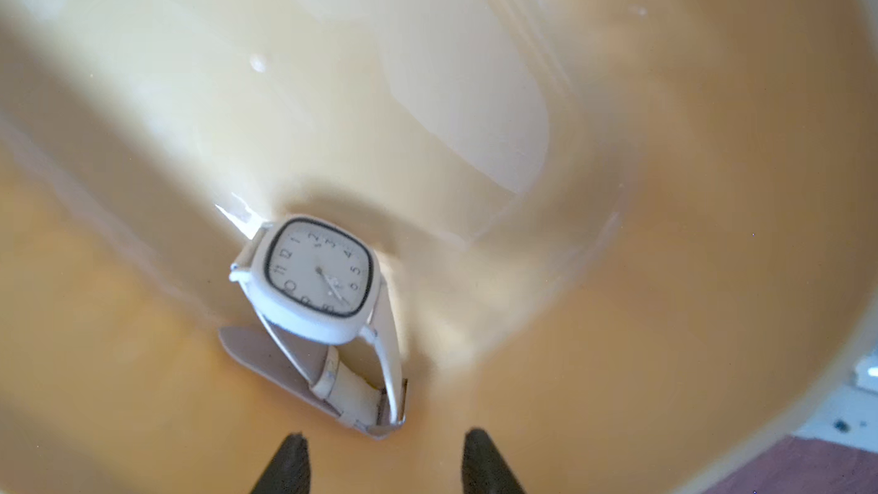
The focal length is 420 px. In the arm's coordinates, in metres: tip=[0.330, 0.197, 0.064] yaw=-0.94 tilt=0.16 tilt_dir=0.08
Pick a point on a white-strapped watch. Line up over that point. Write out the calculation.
White-strapped watch: pixel (308, 277)
Going straight down, the gripper lands at: (385, 356)
Offset right in the picture ≈ -0.022 m
Offset up in the picture ≈ 0.028 m
Picture right, in the arm's axes = (cos(yaw), sin(yaw)) = (cos(-0.94), sin(-0.94)) = (0.590, -0.808)
Picture up, in the arm's axes = (-sin(yaw), cos(yaw)) = (0.808, 0.590)
Move = offset right × picture right + offset up × picture up = -0.022 × (0.590, -0.808) + 0.028 × (0.808, 0.590) = (0.010, 0.034) m
Target = tip + move = (0.330, 0.197) + (0.010, 0.034) = (0.340, 0.231) m
Distance to move = √(0.010² + 0.034²) = 0.035 m
Lined up before moving (within 0.02 m)? 0.035 ≥ 0.02, so no
